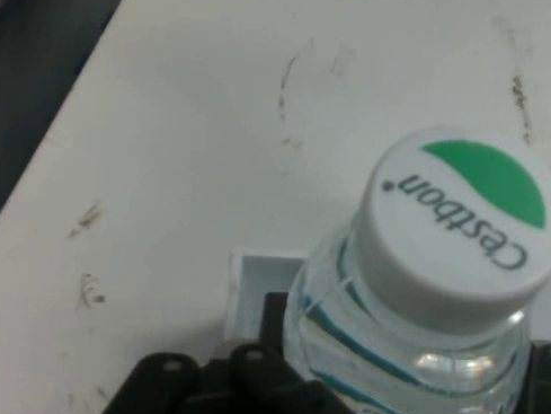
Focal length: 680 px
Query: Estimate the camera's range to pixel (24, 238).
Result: ~33.6 cm
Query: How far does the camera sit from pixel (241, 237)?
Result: ~33.4 cm
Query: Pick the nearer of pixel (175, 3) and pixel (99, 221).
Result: pixel (99, 221)
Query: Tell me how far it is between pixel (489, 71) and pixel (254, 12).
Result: ~13.6 cm
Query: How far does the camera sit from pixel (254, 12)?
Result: ~39.3 cm
